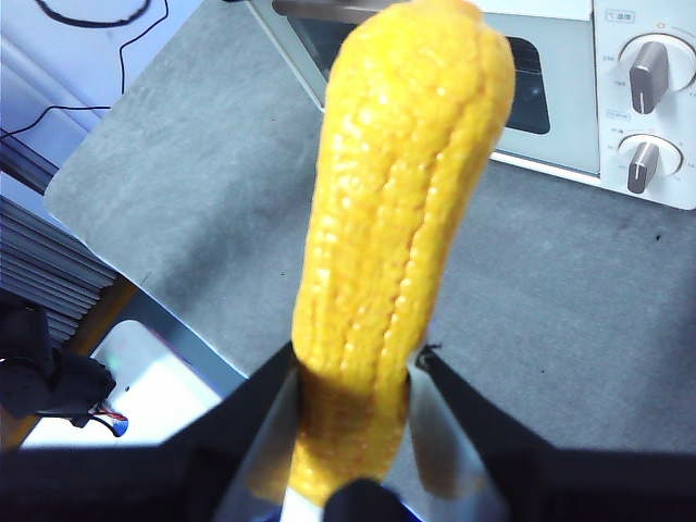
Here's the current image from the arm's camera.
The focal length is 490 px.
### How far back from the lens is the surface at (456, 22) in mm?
93 mm

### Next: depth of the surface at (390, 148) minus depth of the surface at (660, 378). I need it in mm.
-226 mm

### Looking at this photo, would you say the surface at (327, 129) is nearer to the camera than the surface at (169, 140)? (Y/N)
Y

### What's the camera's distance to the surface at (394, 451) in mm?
85 mm

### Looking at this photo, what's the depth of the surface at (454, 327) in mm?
393 mm

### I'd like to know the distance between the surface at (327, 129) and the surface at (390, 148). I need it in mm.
15 mm

